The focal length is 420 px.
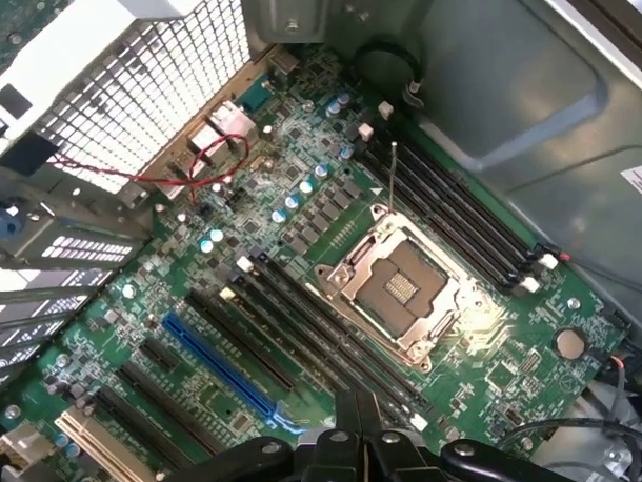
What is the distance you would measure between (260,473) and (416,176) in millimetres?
230

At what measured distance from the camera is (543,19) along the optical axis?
0.157 meters

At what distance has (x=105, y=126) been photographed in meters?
0.179

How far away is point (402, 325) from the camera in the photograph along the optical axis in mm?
274

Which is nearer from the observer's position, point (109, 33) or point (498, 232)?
point (109, 33)

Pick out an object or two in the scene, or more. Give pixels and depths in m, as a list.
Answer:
- open socket (401,289): 0.276 m

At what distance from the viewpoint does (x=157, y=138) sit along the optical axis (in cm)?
22.4

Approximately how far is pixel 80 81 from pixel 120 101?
49 mm

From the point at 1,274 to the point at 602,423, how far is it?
0.319 meters

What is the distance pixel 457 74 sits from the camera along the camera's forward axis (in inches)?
8.76

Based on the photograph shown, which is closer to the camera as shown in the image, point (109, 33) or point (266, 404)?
point (109, 33)

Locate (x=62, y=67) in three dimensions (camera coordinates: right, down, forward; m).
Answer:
(-0.077, -0.052, 0.122)

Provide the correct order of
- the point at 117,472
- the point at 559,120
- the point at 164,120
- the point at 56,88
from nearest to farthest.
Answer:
the point at 56,88
the point at 559,120
the point at 164,120
the point at 117,472

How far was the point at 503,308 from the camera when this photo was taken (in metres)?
0.282

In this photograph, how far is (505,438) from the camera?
259 mm

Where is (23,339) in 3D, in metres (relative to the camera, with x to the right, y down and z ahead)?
(-0.163, 0.054, 0.223)

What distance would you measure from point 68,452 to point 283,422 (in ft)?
0.429

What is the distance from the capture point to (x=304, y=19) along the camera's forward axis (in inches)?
8.30
